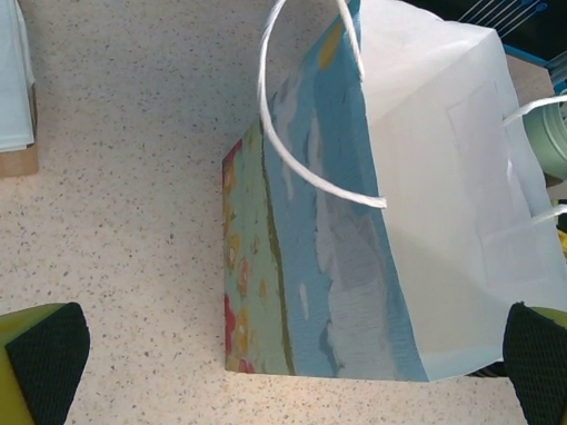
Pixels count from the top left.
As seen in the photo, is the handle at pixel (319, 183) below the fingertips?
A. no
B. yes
A
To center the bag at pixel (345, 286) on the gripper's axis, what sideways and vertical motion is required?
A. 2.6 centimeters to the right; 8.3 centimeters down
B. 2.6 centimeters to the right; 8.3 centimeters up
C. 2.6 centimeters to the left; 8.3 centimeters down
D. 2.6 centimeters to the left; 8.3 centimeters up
A
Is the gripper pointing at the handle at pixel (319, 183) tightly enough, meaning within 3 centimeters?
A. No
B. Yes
B
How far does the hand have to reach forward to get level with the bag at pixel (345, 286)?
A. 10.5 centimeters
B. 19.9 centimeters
A
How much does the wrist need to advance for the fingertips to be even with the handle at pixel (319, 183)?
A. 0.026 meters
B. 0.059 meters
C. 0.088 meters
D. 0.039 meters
C
